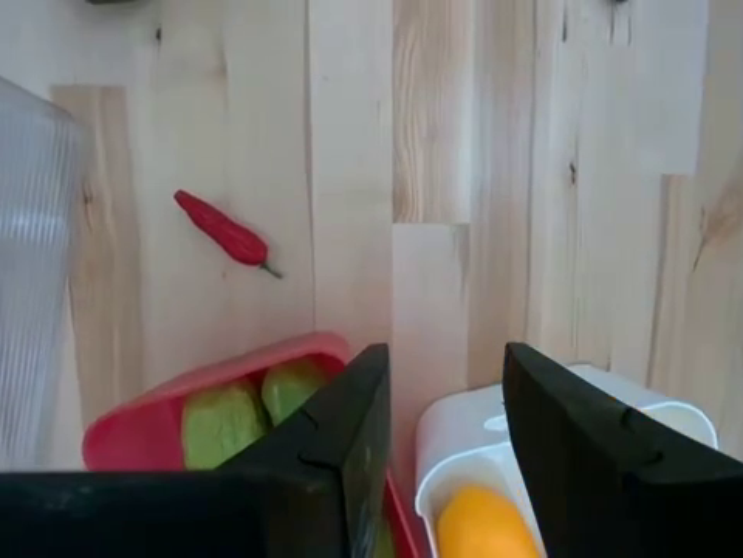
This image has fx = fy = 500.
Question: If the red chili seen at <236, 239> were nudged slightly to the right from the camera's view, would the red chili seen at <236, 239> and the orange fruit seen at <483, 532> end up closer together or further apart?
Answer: closer together

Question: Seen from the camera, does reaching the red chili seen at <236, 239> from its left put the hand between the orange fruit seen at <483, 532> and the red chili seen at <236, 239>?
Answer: no

